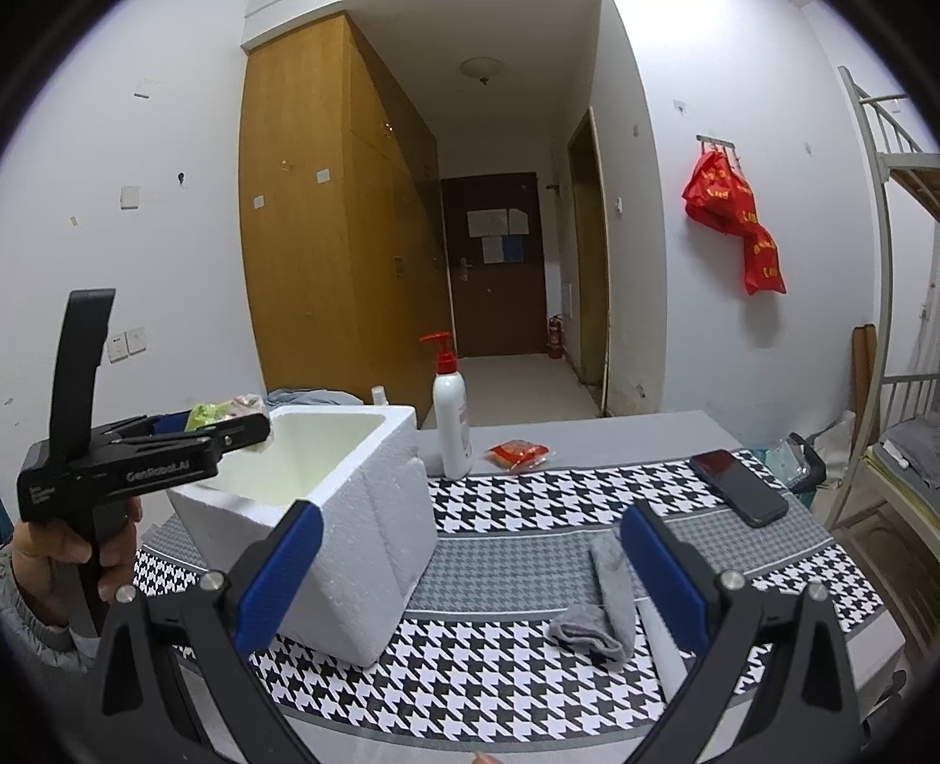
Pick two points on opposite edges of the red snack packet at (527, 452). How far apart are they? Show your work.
Physical size ≈ 9.3 cm
Opposite edges: (489, 461), (549, 448)
Size in the image = √((549 - 489)² + (461 - 448)²) = 61 px
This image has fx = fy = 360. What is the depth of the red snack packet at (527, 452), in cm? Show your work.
Depth = focal length · physical size / size in the image = 360 · 9.3 / 61 = 54.9 cm
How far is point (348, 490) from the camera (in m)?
0.215
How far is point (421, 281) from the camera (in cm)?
262.4
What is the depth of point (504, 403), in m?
2.759
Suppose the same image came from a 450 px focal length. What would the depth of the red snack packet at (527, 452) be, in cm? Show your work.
Depth = focal length · physical size / size in the image = 450 · 9.3 / 61 = 68.6 cm
